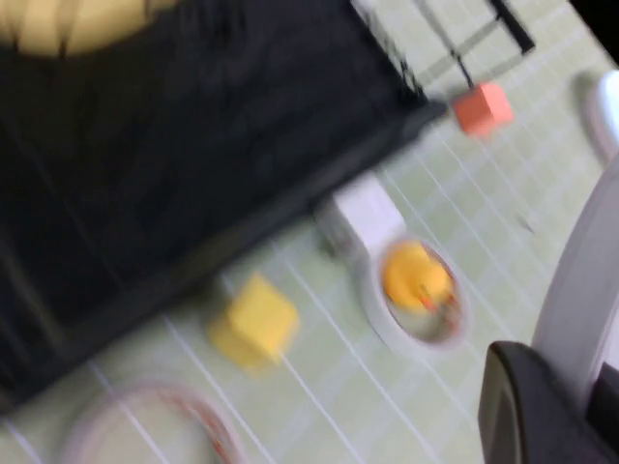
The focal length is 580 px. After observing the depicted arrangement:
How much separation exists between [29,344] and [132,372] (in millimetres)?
64

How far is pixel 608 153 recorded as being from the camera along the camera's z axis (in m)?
0.74

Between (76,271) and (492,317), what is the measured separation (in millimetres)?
349

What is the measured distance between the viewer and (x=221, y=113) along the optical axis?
428 millimetres

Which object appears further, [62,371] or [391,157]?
[391,157]

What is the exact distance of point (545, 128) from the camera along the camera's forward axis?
701 mm

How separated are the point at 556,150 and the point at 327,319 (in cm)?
42.0

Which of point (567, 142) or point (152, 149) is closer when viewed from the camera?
point (152, 149)

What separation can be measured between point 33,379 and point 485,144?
19.40 inches

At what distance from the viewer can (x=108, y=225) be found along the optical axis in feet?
1.14

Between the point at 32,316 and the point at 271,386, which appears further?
the point at 271,386

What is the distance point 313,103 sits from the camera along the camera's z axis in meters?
0.48

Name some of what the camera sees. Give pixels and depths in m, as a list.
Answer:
- orange cube [482,109]: 0.594 m

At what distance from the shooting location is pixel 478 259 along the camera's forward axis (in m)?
0.54

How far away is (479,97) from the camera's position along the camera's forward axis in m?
0.60

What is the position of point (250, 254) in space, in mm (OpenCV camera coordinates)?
(-38, 10, 402)

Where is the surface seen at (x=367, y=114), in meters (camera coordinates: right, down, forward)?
(0.053, -0.109, 0.508)

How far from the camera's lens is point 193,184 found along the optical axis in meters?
0.39
